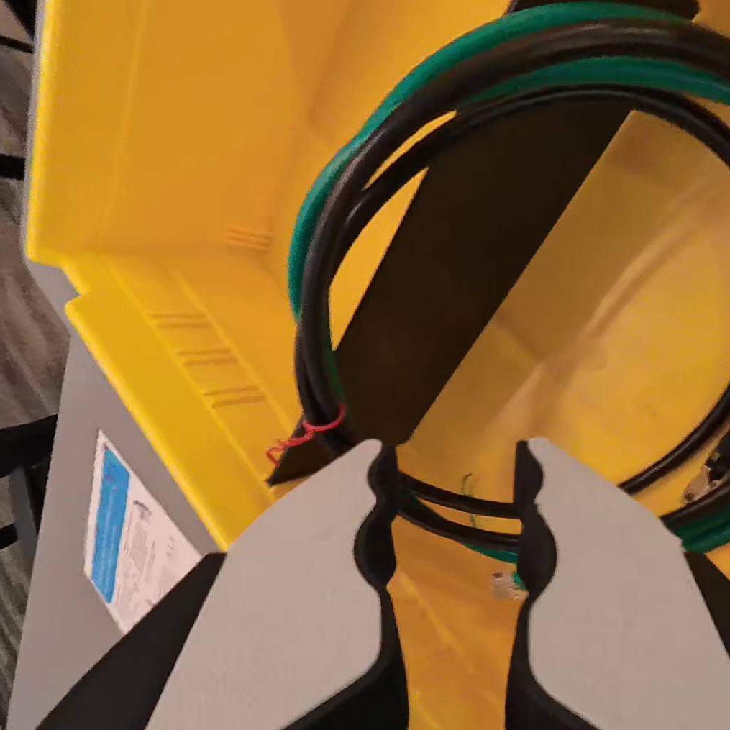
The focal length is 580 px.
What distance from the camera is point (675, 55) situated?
0.118 metres

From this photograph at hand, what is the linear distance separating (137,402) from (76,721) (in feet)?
0.589

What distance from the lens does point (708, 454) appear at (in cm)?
17.4

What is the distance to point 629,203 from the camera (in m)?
0.196

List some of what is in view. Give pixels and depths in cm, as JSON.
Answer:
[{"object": "yellow bin", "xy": [229, 29], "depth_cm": 26.3}, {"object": "black divider", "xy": [513, 163], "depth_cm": 18.0}]

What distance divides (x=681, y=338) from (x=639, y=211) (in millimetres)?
44

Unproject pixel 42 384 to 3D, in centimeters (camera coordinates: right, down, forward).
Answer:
(-126.9, 13.2, 263.3)

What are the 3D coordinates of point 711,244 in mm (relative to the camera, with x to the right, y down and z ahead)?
(109, -36, 177)

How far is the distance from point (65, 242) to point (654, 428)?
24.9cm

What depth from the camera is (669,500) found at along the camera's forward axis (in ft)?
0.611

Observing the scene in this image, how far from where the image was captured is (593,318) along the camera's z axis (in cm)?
20.5

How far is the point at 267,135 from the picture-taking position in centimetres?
29.7

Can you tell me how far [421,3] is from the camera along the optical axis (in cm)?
25.3

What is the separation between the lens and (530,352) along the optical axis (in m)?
0.224
